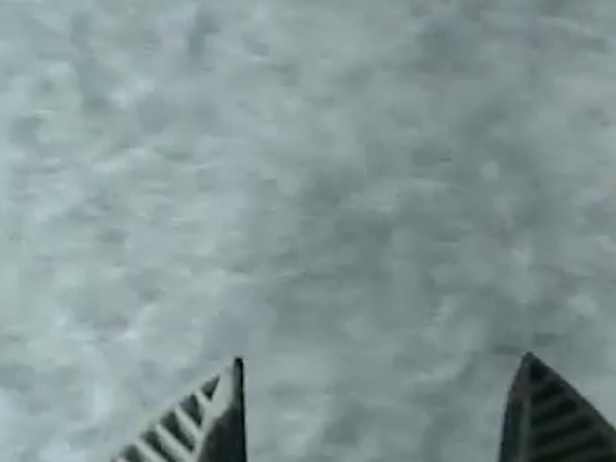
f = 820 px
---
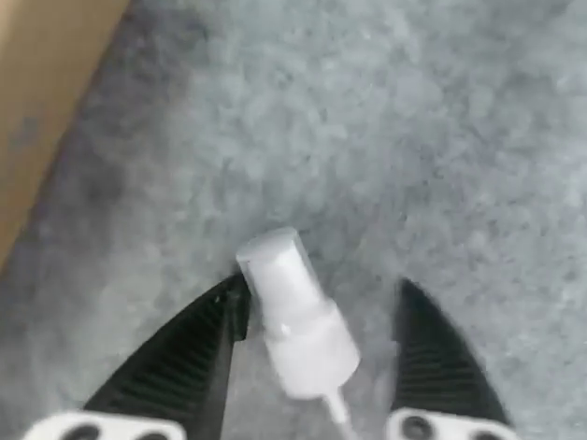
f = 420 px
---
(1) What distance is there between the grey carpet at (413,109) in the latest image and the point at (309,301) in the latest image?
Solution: 0.07 m.
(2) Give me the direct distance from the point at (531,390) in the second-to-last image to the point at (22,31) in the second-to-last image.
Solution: 0.18 m.
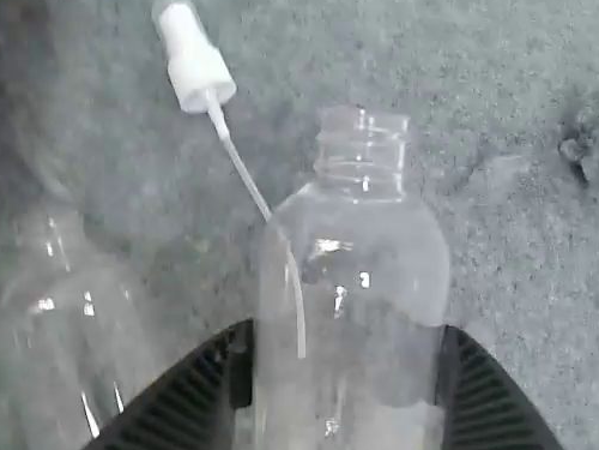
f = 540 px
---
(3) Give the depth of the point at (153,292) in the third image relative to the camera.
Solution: 0.20 m.
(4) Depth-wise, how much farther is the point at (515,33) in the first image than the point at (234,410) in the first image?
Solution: 0.11 m.
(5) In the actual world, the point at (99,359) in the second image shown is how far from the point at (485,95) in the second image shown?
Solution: 0.15 m.
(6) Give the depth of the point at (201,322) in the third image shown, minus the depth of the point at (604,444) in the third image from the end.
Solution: 0.09 m.
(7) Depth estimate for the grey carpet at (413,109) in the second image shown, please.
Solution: 0.13 m.
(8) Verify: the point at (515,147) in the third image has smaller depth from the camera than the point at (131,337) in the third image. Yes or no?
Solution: No.
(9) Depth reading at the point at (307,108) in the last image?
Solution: 0.24 m.
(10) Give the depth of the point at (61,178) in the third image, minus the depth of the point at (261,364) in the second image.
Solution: 0.05 m.
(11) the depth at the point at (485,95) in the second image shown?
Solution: 0.13 m.
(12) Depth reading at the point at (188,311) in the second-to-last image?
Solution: 0.11 m.
